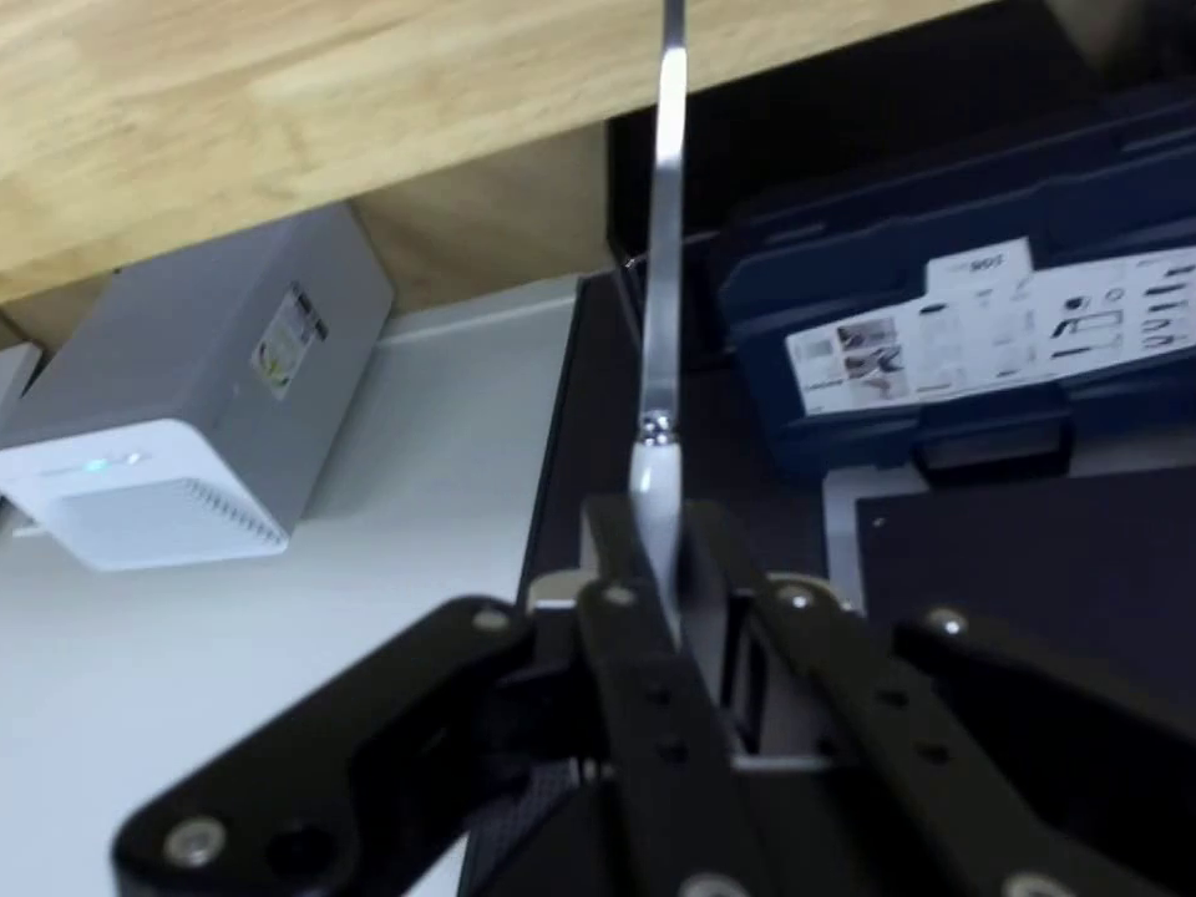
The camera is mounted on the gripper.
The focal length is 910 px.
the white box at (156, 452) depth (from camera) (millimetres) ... 1027
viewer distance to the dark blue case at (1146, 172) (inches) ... 24.2
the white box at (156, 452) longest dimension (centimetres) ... 60.5
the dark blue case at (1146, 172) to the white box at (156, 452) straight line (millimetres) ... 935
